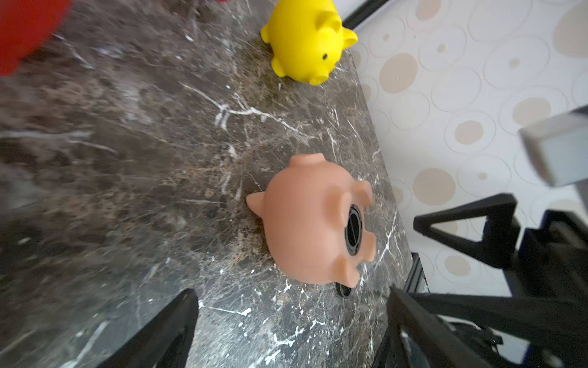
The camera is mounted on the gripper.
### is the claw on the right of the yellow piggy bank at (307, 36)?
No

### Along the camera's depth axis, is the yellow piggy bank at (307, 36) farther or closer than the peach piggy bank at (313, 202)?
farther

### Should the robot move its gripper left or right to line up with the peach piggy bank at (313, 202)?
right

